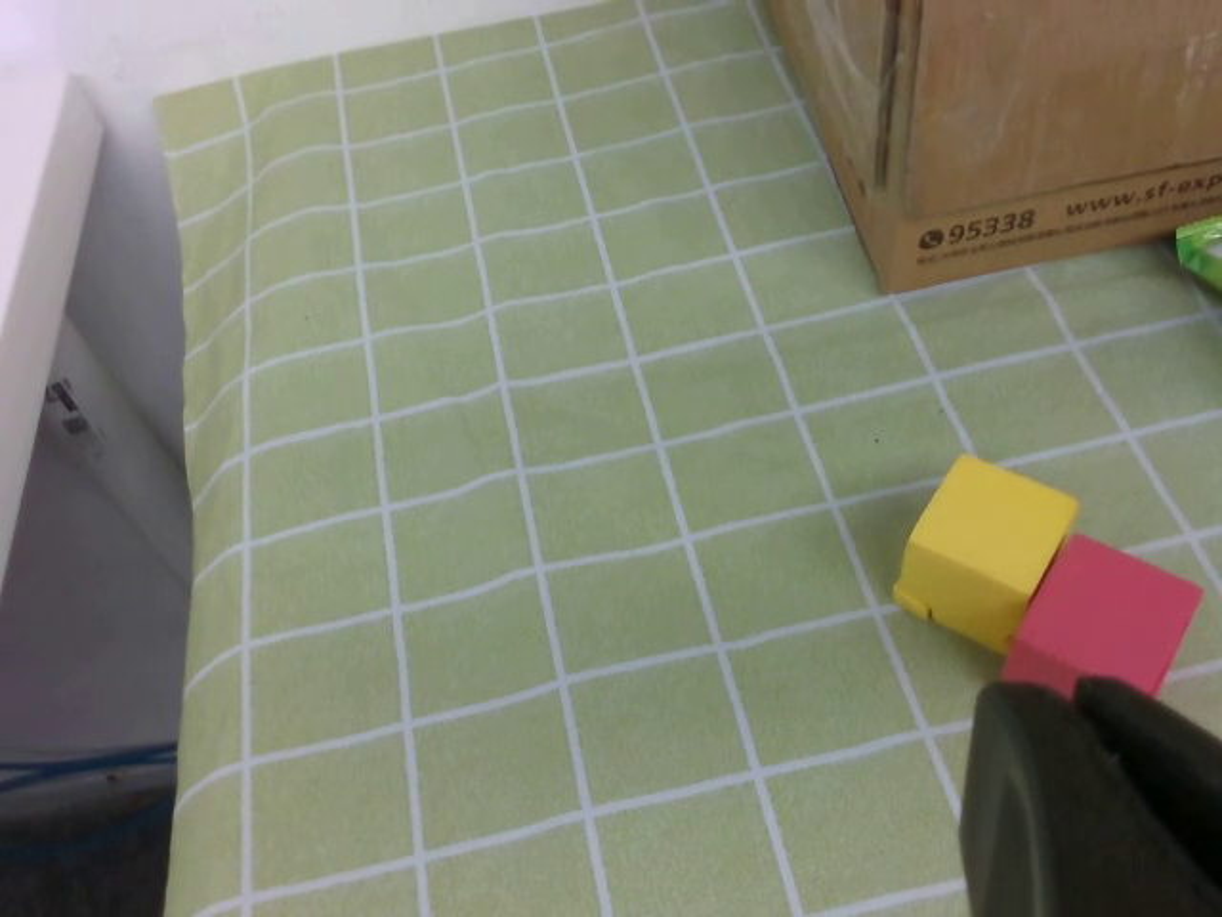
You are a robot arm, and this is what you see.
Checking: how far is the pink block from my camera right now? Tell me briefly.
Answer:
30.2 cm from the camera.
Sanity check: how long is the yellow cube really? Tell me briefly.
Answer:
4.9 cm end to end.
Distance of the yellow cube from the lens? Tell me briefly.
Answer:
The depth is 31.9 cm.
